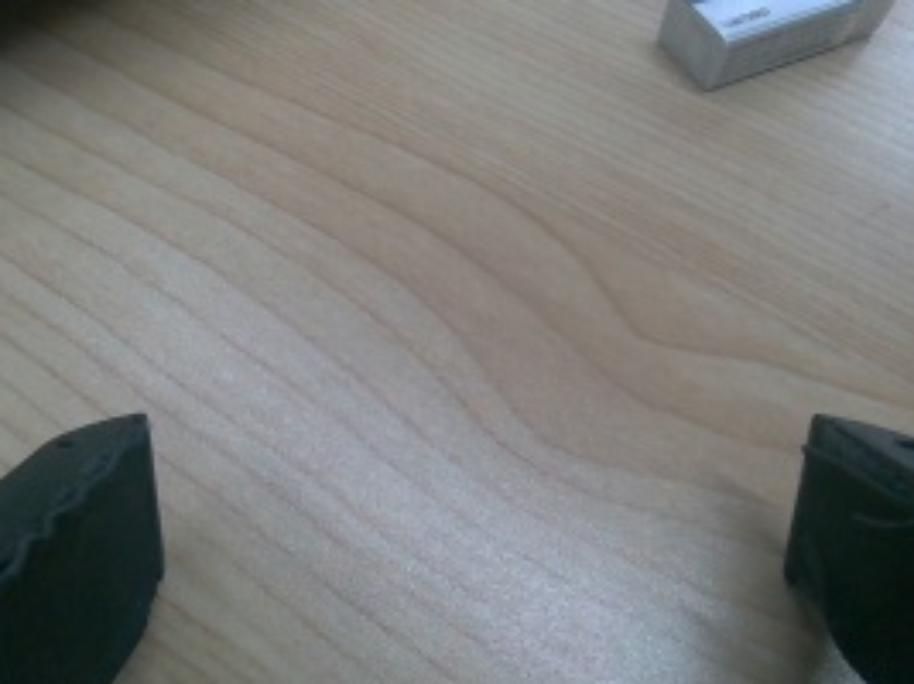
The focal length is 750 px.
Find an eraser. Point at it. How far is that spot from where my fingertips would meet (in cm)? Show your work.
Where the fingertips would meet: at (467, 467), depth: about 11.2 cm
Eraser: at (768, 32), depth: about 13.6 cm
Ahead = object depth - fingertip depth = 13.6 - 11.2 = 2.4 cm
Right of the fingertips: about 5.8 cm
Down from the fingertips: about -7.9 cm
Straight-line distance = sqrt(ahead^2 + right^2 + down^2) = sqrt(2.4^2 + 5.8^2 + (-7.9)^2) = 10.1 cm
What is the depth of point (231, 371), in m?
0.114
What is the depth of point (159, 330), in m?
0.118
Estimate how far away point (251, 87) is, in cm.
14.5
